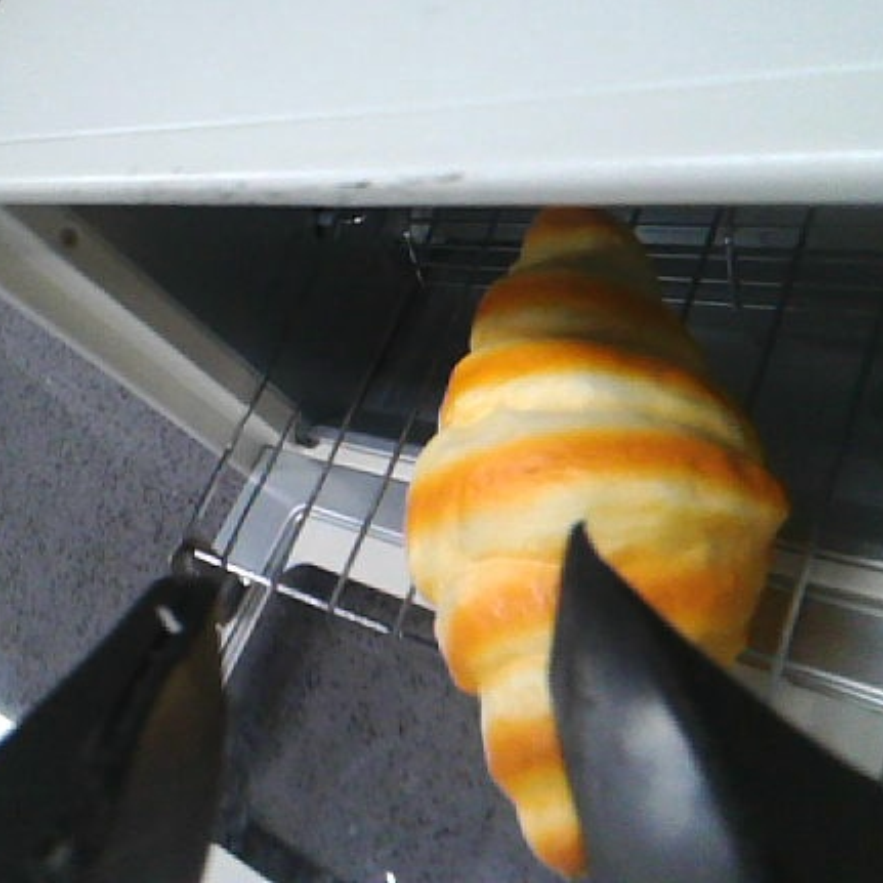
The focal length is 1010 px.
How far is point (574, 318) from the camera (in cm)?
21.4
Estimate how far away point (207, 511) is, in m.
0.413
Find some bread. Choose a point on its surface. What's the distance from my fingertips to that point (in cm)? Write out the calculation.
Where the fingertips would meet: pixel (386, 644), depth ≈ 11.7 cm
Bread: pixel (582, 412), depth ≈ 19.7 cm
Forward = object depth - fingertip depth = 19.7 - 11.7 = 8.0 cm
Right of the fingertips ≈ 4.0 cm
Down from the fingertips ≈ -2.3 cm
Total distance = √(forward² + right² + down²) = √(8.0² + 4.0² + (-2.3)²) = 9.2 cm
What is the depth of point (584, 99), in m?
0.121
